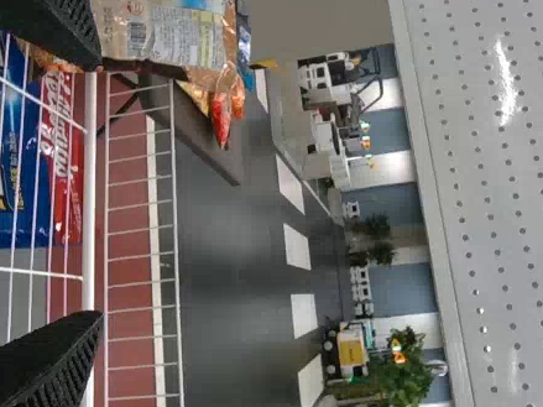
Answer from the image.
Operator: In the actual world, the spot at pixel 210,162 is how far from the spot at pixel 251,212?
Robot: The actual distance between the spot at pixel 210,162 and the spot at pixel 251,212 is close to 3.47 meters.
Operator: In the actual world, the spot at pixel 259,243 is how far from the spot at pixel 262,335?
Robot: The actual distance between the spot at pixel 259,243 and the spot at pixel 262,335 is close to 0.93 meters.
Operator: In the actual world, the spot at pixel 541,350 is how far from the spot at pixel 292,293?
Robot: The actual distance between the spot at pixel 541,350 and the spot at pixel 292,293 is close to 5.73 meters.
